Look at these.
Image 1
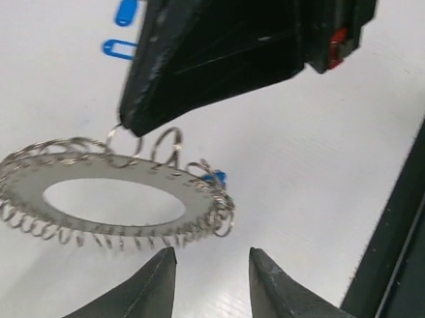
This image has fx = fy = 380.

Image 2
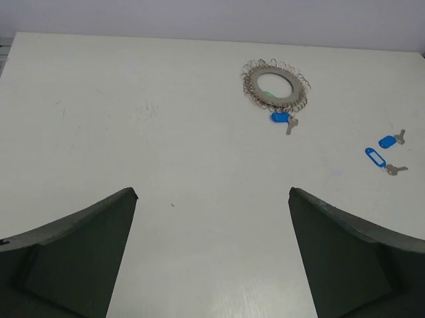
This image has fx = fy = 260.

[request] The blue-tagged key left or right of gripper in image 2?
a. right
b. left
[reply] a. right
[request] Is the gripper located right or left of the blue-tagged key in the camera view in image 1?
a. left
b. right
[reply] b. right
